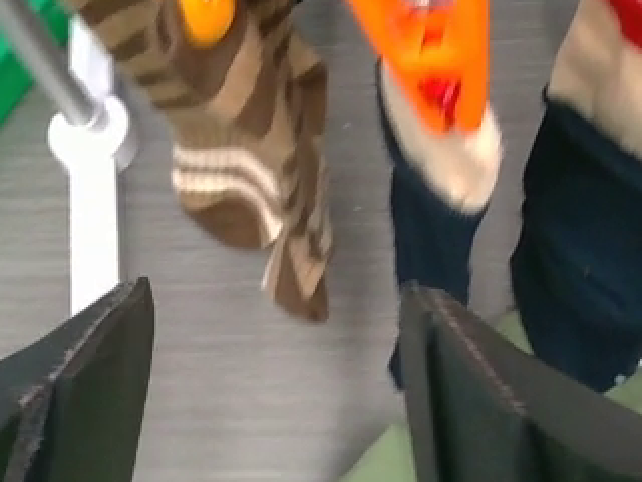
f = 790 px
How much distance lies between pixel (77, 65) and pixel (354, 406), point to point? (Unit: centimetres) approximately 31.3 centimetres
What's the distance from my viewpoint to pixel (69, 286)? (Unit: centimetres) approximately 52.4 centimetres
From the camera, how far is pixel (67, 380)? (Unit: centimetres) approximately 9.5 centimetres
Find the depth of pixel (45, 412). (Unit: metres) approximately 0.086 metres
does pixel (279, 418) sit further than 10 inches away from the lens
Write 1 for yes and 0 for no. 1
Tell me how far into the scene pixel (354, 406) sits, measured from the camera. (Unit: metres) approximately 0.482 metres
